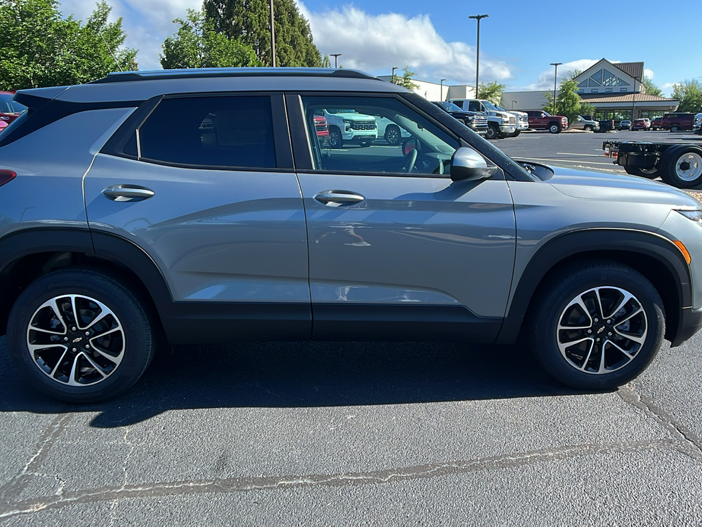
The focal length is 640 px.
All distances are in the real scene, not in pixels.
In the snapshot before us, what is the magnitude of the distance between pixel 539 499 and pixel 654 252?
1.55m

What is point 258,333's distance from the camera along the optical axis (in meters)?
3.43

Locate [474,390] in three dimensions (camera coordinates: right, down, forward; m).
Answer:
(0.71, 0.73, 3.67)

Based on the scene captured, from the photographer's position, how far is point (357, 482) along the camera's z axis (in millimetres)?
2776

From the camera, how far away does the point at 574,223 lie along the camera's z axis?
3.37 m

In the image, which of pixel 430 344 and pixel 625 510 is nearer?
pixel 625 510

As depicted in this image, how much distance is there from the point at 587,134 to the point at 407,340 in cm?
4640

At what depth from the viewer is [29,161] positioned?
3319mm

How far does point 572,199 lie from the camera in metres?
3.42

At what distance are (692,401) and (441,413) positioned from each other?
141cm

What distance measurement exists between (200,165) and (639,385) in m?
2.80

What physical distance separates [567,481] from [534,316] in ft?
3.29

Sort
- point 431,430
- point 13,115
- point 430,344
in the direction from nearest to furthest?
point 431,430
point 430,344
point 13,115

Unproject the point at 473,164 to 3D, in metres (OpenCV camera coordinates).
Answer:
(0.62, -0.50, 3.25)

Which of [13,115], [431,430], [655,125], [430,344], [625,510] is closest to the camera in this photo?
[625,510]

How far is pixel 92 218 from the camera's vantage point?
10.7ft

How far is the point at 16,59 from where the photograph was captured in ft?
66.3

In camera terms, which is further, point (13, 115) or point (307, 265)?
point (13, 115)

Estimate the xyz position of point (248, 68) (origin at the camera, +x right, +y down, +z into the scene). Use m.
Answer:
(-0.60, -1.14, 3.73)

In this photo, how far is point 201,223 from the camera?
326 cm

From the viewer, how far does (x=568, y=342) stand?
3.56 m

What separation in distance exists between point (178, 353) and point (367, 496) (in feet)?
6.64

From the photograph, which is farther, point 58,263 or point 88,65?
point 88,65
